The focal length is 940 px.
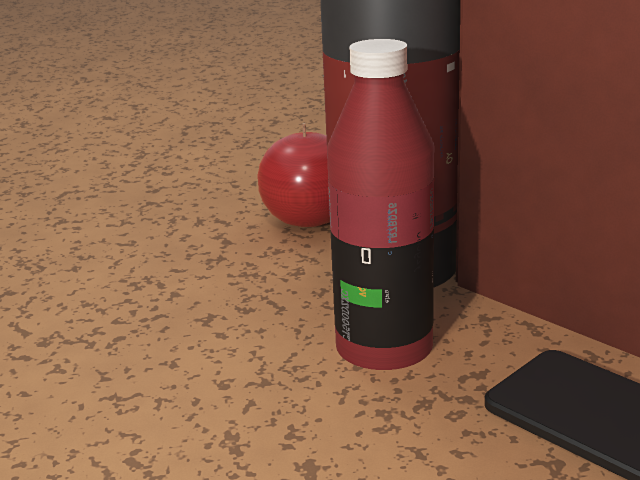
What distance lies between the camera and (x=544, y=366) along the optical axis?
52.2 cm

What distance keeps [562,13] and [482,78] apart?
68 millimetres

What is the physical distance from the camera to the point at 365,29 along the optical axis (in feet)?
1.805

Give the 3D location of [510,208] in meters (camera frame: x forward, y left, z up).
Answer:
(0.574, -0.117, 0.019)

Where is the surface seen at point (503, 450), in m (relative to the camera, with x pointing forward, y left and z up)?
(0.471, -0.092, -0.106)

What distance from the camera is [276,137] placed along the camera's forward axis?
919 millimetres

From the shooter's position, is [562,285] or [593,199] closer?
[593,199]

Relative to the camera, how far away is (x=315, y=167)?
683 millimetres

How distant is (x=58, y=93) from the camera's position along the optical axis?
43.15 inches

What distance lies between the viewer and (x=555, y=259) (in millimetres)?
562

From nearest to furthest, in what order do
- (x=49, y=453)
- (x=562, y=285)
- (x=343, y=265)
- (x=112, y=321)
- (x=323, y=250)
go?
(x=49, y=453) → (x=343, y=265) → (x=562, y=285) → (x=112, y=321) → (x=323, y=250)

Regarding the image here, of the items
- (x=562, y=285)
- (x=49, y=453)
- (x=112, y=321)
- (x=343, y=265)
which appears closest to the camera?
(x=49, y=453)

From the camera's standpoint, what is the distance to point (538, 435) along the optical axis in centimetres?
47.8

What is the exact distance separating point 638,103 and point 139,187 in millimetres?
461

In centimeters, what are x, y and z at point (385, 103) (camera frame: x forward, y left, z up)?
(48.6, -3.4, 7.1)

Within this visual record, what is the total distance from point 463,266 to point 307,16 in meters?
0.877

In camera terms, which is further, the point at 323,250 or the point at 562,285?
the point at 323,250

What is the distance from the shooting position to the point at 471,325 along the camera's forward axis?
1.908 ft

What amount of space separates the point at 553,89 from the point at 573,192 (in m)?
0.060

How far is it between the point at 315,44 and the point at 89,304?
70.9 centimetres

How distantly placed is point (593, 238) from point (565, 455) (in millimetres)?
134

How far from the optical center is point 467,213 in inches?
23.64

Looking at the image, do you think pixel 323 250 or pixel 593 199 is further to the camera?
pixel 323 250
